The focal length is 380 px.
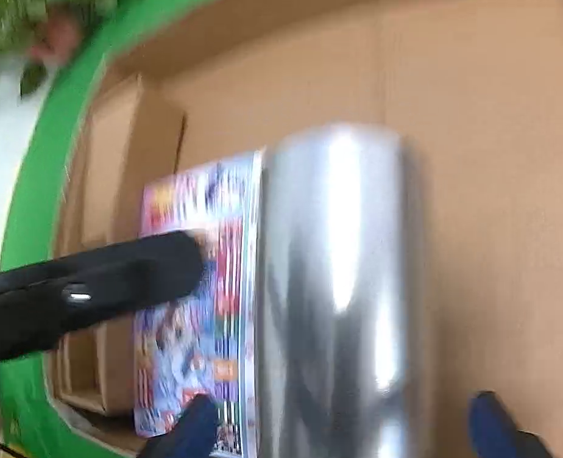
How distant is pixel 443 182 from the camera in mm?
228

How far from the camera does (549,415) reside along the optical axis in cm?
15.1

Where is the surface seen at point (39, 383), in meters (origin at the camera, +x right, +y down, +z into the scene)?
(-0.395, 0.214, 0.472)

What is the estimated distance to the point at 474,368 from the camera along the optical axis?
7.21 inches

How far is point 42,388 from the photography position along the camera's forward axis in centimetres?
46.4

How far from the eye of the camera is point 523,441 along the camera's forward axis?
0.224 ft

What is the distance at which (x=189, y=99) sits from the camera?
15.29 inches

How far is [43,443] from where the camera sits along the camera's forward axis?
432 millimetres

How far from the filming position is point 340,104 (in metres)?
0.288

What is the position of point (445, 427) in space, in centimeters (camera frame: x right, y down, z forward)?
(9.3, 11.3, 18.0)

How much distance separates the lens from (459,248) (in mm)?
211

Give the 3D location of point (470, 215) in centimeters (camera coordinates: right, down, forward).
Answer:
(11.6, -1.1, 21.4)
